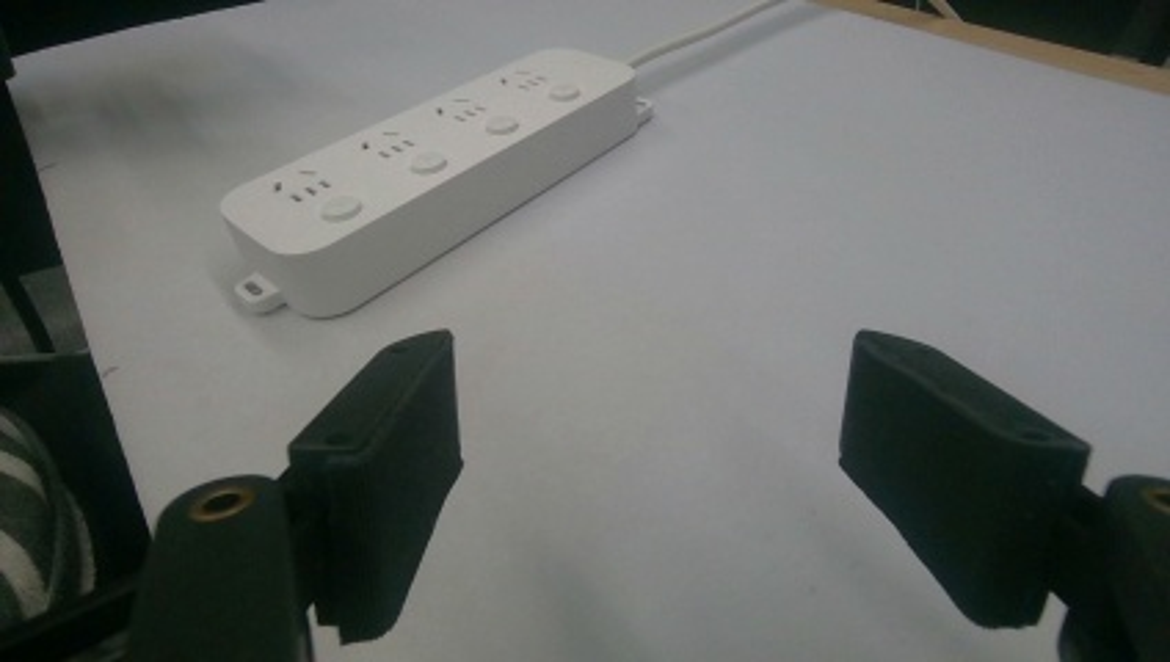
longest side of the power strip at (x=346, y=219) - 194 mm.
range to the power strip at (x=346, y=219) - 223 mm.
